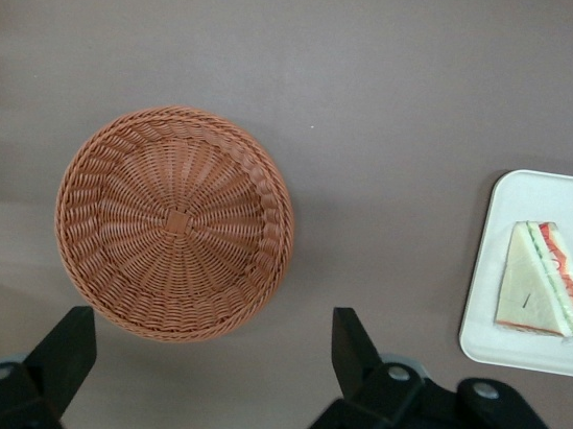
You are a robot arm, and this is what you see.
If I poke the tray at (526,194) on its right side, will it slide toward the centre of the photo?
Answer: yes
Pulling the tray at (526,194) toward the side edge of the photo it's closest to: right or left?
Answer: right
